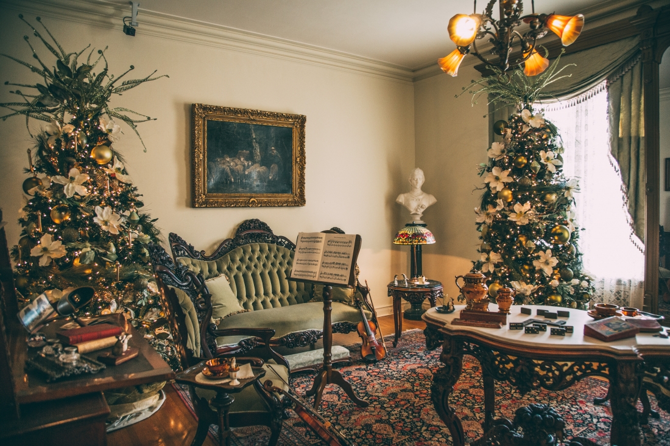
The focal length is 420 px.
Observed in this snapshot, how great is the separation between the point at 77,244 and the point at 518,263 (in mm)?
3630

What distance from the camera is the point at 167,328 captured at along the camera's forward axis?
3434 millimetres

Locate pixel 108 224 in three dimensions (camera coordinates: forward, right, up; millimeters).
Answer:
(3113, -1664, -9)

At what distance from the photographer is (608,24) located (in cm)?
409

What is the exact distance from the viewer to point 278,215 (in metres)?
5.09

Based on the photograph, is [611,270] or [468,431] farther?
[611,270]

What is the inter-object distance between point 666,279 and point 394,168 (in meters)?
3.37

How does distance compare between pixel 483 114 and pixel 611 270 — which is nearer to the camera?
pixel 611 270

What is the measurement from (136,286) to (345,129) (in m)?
3.36

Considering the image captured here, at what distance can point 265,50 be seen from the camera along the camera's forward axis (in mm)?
4918

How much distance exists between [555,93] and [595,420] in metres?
3.20

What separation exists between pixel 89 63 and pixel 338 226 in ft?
10.6

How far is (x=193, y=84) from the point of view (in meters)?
4.49

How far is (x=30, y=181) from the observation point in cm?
297

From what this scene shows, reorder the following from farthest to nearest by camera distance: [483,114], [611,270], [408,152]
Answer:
[408,152], [483,114], [611,270]

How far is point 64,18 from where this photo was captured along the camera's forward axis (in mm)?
3844

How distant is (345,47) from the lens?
523cm

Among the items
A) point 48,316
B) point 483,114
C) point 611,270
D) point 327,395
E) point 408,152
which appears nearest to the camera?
point 48,316

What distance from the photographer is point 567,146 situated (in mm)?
4559

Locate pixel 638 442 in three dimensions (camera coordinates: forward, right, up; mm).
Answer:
(1995, 1428, -1036)

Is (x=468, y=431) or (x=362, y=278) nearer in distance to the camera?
(x=468, y=431)

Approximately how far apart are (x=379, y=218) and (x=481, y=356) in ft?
11.7

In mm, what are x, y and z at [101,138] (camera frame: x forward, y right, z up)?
(3232, -1783, 646)
